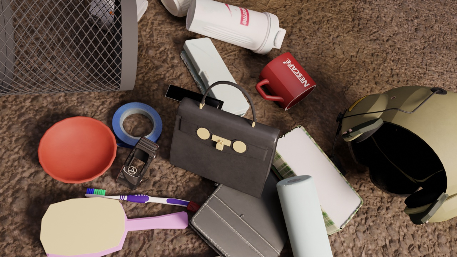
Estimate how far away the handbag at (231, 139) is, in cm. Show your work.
Endpoints: (176, 114), (275, 151)
Actual size ~ 17.4 cm
Size in pixels = sqrt((275 - 176)**2 + (151 - 114)**2) = 106 px
Focal length ~ 330 px
Distance = focal length * actual size / size in pixels = 330 * 17.4 / 106 = 54.2 cm
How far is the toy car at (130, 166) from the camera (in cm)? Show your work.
Endpoints: (150, 140), (124, 186)
Actual size ~ 9.1 cm
Size in pixels = sqrt((150 - 124)**2 + (186 - 140)**2) = 53 px
Distance = focal length * actual size / size in pixels = 330 * 9.1 / 53 = 56.7 cm
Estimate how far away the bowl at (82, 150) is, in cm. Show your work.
Endpoints: (37, 149), (116, 149)
Actual size ~ 13.6 cm
Size in pixels = 116 - 37 = 79 px
Distance = focal length * actual size / size in pixels = 330 * 13.6 / 79 = 56.8 cm
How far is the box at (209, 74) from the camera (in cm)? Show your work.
Endpoints: (194, 38), (241, 116)
Actual size ~ 19.6 cm
Size in pixels = sqrt((241 - 194)**2 + (116 - 38)**2) = 91 px
Distance = focal length * actual size / size in pixels = 330 * 19.6 / 91 = 71.1 cm
